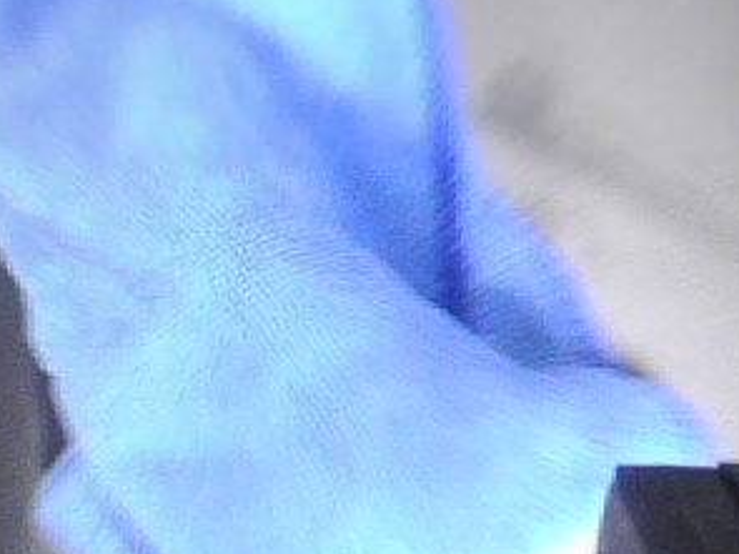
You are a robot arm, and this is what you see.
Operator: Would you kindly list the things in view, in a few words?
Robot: Blue cloth, dark angular object, pale surface
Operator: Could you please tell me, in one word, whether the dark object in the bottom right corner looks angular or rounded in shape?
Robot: Angular
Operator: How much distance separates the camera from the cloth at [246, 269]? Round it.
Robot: 0.22m
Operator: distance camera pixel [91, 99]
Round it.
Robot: 0.22m
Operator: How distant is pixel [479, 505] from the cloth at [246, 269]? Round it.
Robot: 0.06m
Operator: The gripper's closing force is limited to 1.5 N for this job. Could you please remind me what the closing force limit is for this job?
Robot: 1.5 N
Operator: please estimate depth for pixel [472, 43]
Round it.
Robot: 0.23m
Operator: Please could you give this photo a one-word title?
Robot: Fabric
